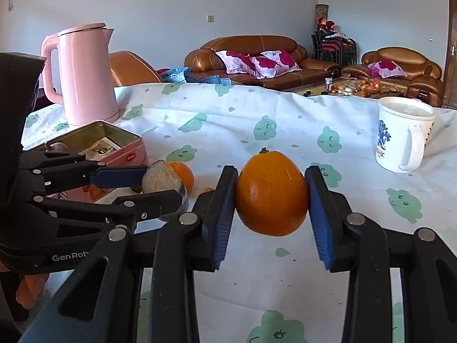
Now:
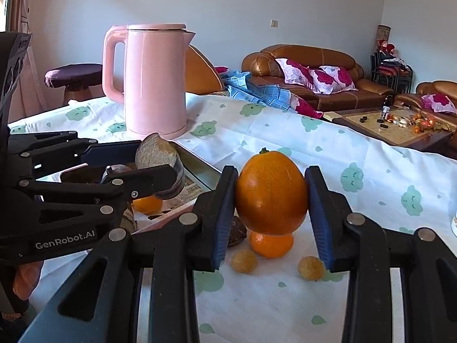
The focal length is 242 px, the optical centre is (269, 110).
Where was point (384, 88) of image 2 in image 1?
[329, 63]
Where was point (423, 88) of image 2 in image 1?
[368, 58]
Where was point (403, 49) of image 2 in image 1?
[343, 24]
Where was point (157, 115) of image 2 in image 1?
[90, 106]
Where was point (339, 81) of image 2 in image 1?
[281, 63]
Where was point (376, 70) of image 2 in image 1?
[319, 48]
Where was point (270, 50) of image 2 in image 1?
[209, 45]
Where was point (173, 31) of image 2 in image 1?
[95, 29]
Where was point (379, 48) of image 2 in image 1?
[319, 26]
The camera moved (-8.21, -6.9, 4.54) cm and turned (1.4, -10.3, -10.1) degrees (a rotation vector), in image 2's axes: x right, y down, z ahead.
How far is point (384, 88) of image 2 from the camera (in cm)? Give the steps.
Match in image 1: (329, 63)
Lens distortion: too large to triangulate
Estimated depth ≈ 333.8 cm
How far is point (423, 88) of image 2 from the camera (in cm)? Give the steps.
Match in image 1: (368, 58)
Lens distortion: too large to triangulate
Estimated depth ≈ 326.2 cm
